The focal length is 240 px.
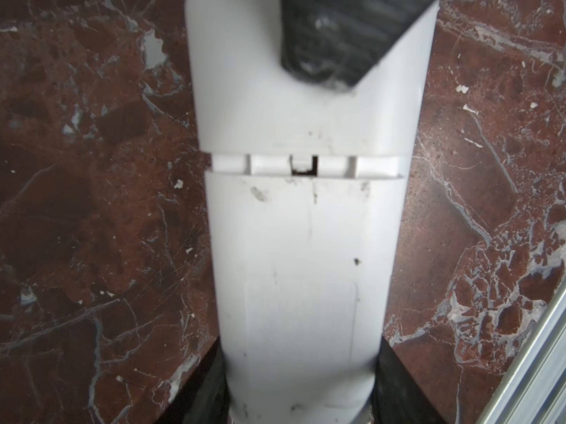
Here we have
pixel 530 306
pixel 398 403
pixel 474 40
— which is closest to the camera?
pixel 398 403

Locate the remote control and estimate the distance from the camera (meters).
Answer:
(302, 239), 0.062 meters

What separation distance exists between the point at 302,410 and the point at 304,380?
13mm

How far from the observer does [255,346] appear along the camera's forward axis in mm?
74

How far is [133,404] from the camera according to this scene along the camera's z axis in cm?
18.3

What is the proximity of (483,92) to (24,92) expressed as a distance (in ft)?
0.981

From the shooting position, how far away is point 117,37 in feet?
0.509

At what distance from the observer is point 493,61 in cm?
15.4

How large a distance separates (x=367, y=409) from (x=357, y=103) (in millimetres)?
96

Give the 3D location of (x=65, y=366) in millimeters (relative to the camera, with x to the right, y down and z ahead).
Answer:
(-151, 101, 180)

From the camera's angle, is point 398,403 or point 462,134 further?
point 462,134

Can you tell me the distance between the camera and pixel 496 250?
16.9cm

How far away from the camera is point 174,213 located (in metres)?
0.167

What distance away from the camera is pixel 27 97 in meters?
0.160

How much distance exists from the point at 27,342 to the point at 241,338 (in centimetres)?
19.8

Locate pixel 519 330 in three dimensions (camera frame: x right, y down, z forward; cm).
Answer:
(19.0, 8.9, 17.6)

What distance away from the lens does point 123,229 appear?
0.553ft

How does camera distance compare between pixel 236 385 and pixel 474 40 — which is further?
pixel 474 40
